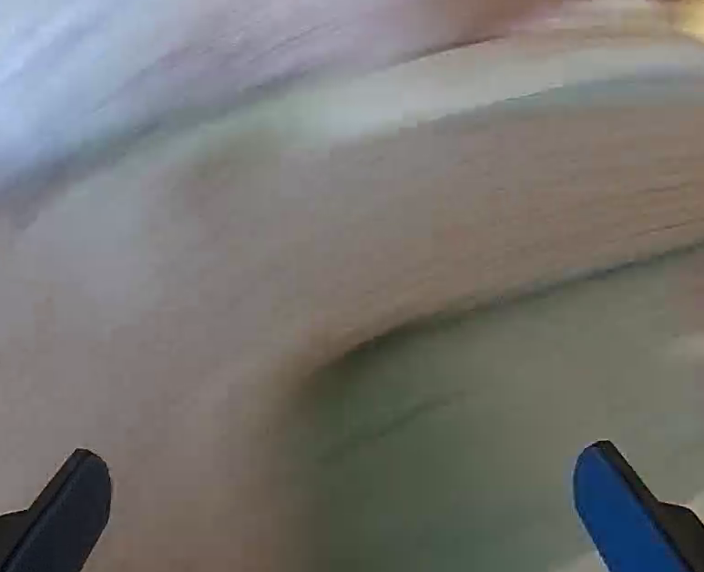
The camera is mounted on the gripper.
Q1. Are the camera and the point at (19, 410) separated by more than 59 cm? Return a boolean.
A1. false

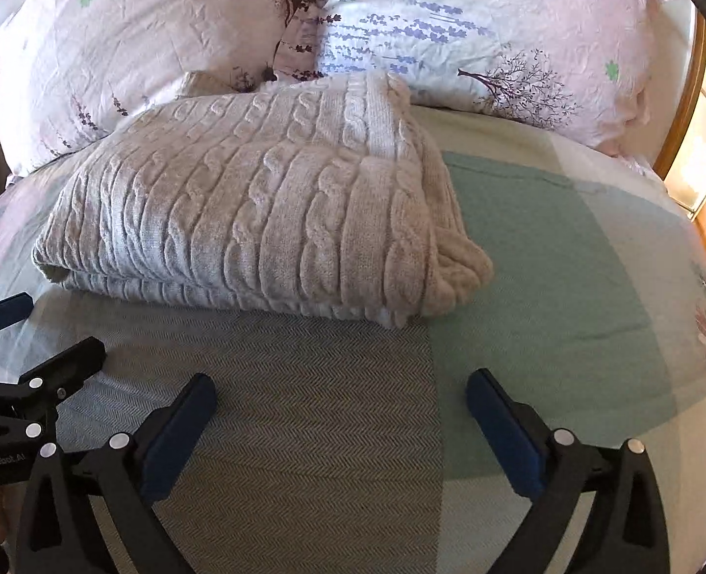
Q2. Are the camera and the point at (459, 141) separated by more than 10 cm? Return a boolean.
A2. true

